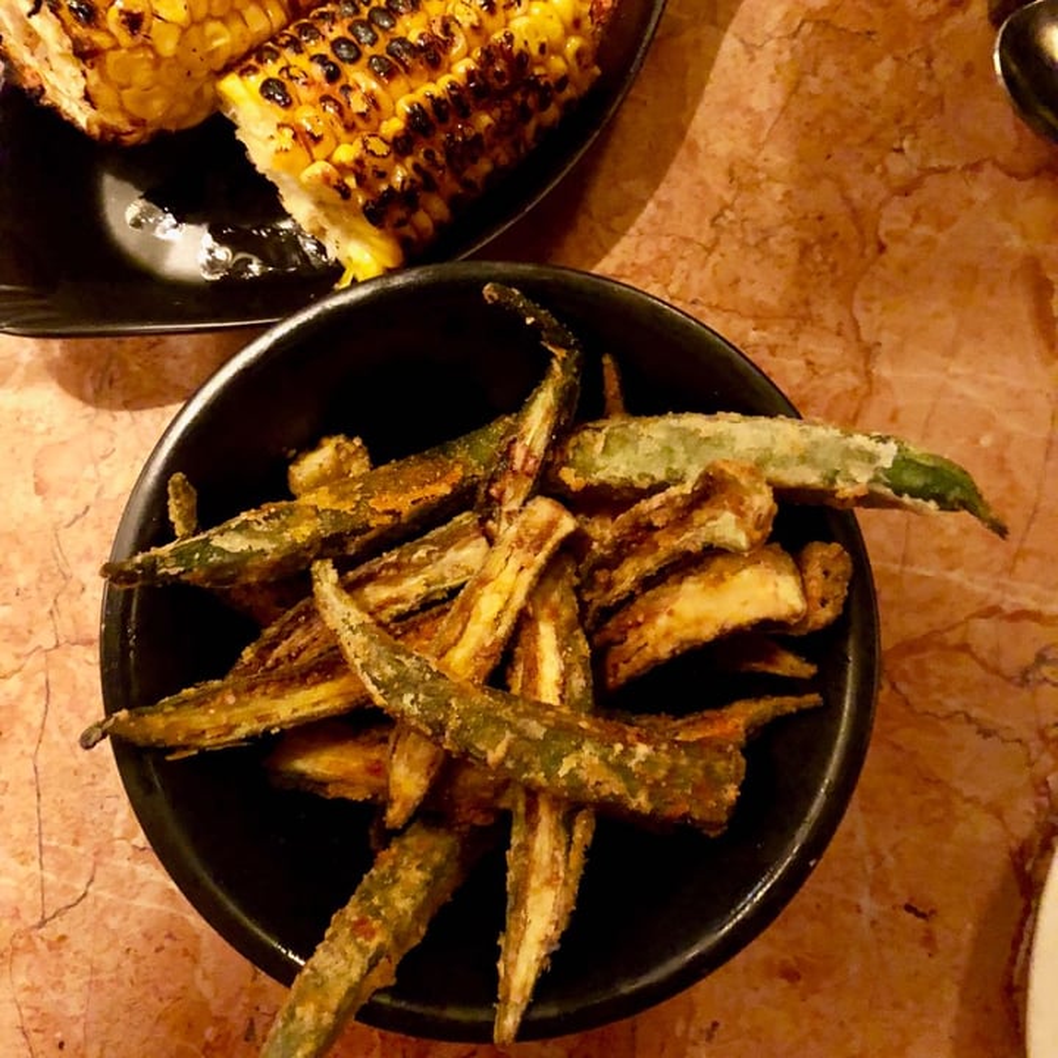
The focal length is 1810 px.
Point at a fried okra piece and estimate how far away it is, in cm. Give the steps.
Location: (538, 810)
Endpoints: (507, 1044), (565, 554)
Span in pixels = √((565 − 507)² + (1044 − 554)²) = 493 px
Real span ≈ 7.9 cm
Depth = focal length × real span ÷ span in pixels = 1810 × 7.9 ÷ 493 = 29.0 cm
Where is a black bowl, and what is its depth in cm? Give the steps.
Location: (319, 845)
Endpoints: (301, 316), (637, 1010)
Span in pixels = √((637 − 301)² + (1010 − 316)²) = 771 px
Real span ≈ 13.2 cm
Depth = focal length × real span ÷ span in pixels = 1810 × 13.2 ÷ 771 = 31.0 cm
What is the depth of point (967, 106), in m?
0.38
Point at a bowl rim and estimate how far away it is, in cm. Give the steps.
Location: (664, 972)
Endpoints: (188, 401), (770, 919)
Span in pixels = √((770 − 188)² + (919 − 401)²) = 779 px
Real span ≈ 13.0 cm
Depth = focal length × real span ÷ span in pixels = 1810 × 13.0 ÷ 779 = 30.2 cm
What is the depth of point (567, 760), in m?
0.28
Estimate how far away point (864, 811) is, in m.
0.36
